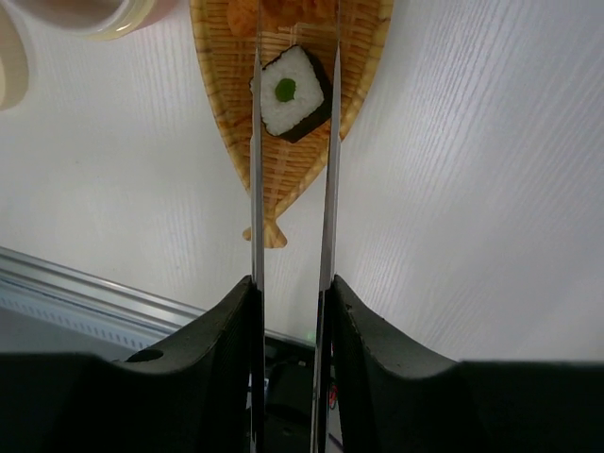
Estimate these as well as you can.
Prompt: the spot at (582, 386) further from lens than the spot at (228, 360)
Return a boolean.
Response: false

Prompt: Guess how far the spot at (591, 219) is from the lens. Answer in centimetres. Roughly is fine.
Response: approx. 25 centimeters

Prompt: Given the spot at (352, 319) and the spot at (243, 190), return the one farther from the camera.
Response: the spot at (243, 190)

Prompt: the spot at (38, 127) vs the spot at (285, 194), which is further away
Response: the spot at (38, 127)

Prompt: How far are the spot at (352, 319) and the spot at (285, 194) from each other in centimetres? Roughly is fine.
Response: approx. 15 centimeters

